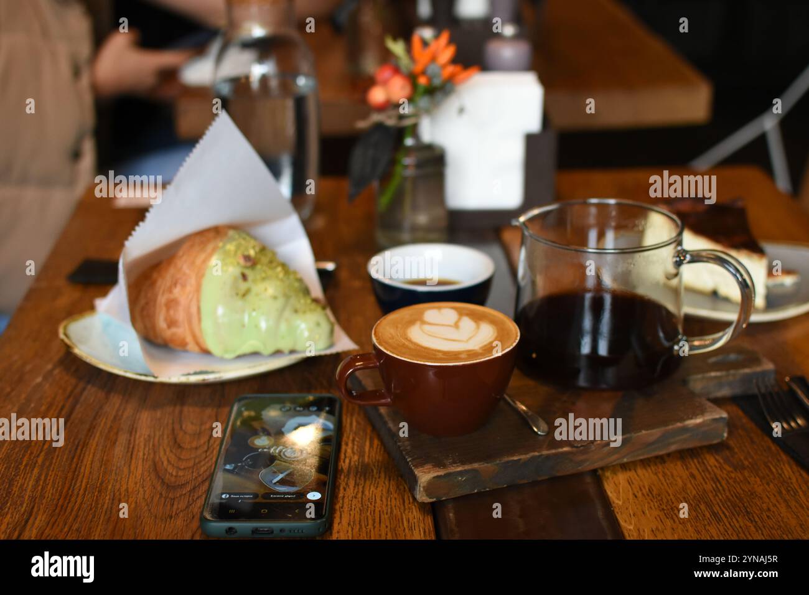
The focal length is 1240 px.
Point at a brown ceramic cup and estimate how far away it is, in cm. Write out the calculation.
Pixel: (434, 383)
Edges: (337, 383), (509, 379)
Size in the image = √((509 − 337)² + (383 − 379)²) = 172 px
True size ≈ 10.4 cm
Distance from the camera = focal length × true size ÷ size in the image = 1240 × 10.4 ÷ 172 = 75.0 cm
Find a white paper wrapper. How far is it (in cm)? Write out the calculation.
Pixel: (210, 205)
Edges: (173, 374), (246, 139)
Size in the image = √((246 − 173)² + (374 − 139)²) = 246 px
True size ≈ 17.5 cm
Distance from the camera = focal length × true size ÷ size in the image = 1240 × 17.5 ÷ 246 = 88.2 cm
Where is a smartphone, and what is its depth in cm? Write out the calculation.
Pixel: (275, 467)
Edges: (236, 537), (315, 394)
Size in the image = √((315 − 236)² + (537 − 394)²) = 163 px
True size ≈ 9.9 cm
Distance from the camera = focal length × true size ÷ size in the image = 1240 × 9.9 ÷ 163 = 75.3 cm
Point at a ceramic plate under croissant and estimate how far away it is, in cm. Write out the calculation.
Pixel: (107, 352)
Edges: (59, 335), (304, 357)
Size in the image = √((304 − 59)² + (357 − 335)²) = 246 px
True size ≈ 17.5 cm
Distance from the camera = focal length × true size ÷ size in the image = 1240 × 17.5 ÷ 246 = 88.2 cm
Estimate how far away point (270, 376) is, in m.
0.87
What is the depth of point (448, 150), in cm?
109.2
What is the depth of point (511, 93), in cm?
107.6
